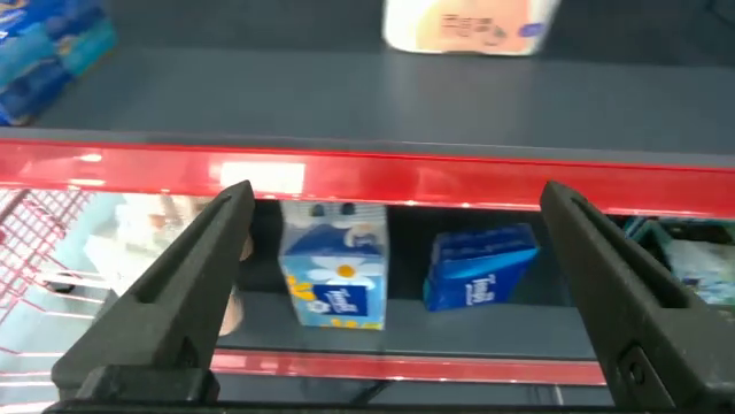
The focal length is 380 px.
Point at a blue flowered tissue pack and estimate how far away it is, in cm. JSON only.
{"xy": [480, 259], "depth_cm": 51.4}
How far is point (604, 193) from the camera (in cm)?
26.2
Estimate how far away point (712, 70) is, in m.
0.34
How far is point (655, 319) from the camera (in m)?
0.07
